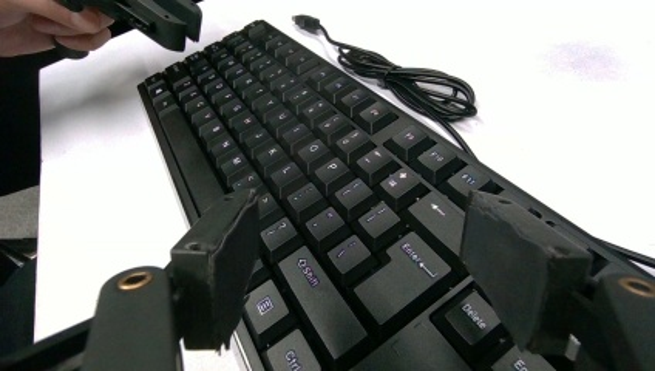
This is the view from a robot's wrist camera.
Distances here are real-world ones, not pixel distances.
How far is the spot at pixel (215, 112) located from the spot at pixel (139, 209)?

about 8.1 centimetres

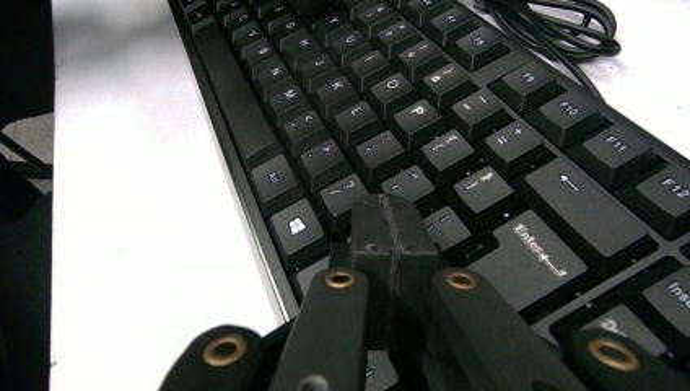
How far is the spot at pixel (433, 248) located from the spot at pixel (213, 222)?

about 10.9 centimetres

